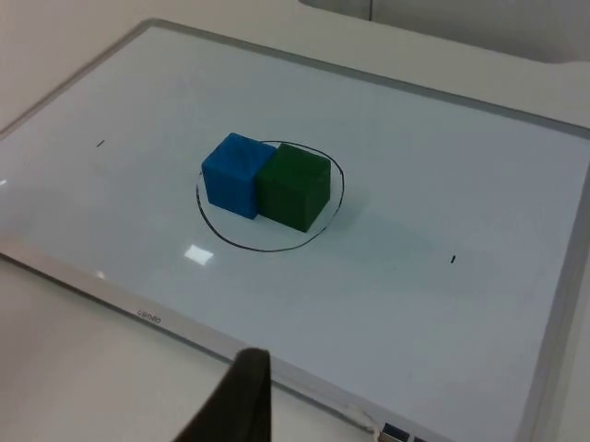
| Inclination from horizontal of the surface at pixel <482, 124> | 1° |
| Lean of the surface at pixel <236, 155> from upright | 88° |
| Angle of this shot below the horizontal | 47° |
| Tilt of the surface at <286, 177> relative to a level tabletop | 0° |
